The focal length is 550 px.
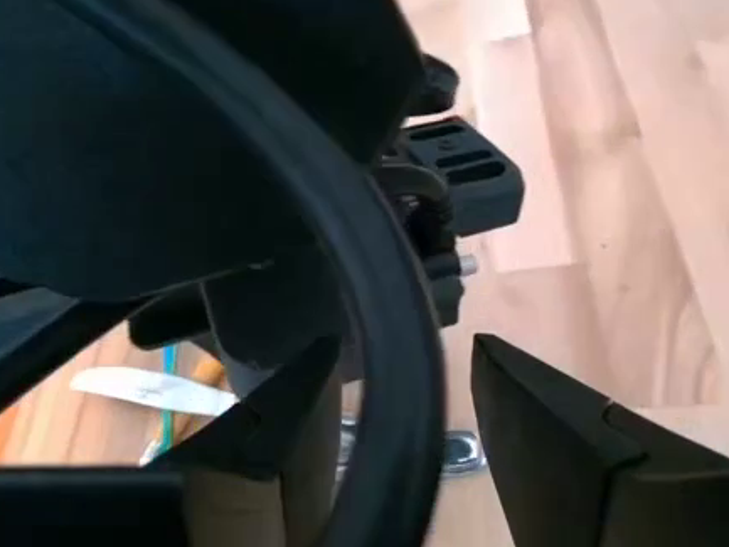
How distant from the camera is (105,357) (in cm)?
34.4

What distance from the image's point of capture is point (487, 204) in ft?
0.60

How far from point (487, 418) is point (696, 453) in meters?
0.04

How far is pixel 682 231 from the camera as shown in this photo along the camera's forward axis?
0.930 ft

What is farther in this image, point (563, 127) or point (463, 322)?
point (563, 127)

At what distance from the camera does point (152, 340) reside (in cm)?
17.0

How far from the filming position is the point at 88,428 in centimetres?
32.2

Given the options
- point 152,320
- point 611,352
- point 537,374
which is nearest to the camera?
point 537,374

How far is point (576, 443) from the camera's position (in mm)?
66

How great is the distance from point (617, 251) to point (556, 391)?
0.24 metres

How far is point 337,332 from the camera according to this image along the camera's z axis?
121 millimetres

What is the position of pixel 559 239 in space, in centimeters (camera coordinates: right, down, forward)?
(10.7, -1.9, 30.0)

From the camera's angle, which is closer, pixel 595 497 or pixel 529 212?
pixel 595 497

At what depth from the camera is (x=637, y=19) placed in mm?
366

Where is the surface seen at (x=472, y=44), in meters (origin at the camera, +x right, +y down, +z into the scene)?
(0.079, -0.168, 0.397)

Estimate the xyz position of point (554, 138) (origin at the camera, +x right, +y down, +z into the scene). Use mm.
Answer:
(117, -83, 335)

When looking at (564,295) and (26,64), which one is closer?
(26,64)

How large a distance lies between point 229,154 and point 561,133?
0.31 metres

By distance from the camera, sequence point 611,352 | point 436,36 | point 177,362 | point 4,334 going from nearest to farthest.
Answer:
1. point 4,334
2. point 611,352
3. point 177,362
4. point 436,36

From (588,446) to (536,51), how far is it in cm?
37.0

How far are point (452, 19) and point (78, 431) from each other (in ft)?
1.27

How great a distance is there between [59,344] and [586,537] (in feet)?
0.29

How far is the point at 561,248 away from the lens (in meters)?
0.30
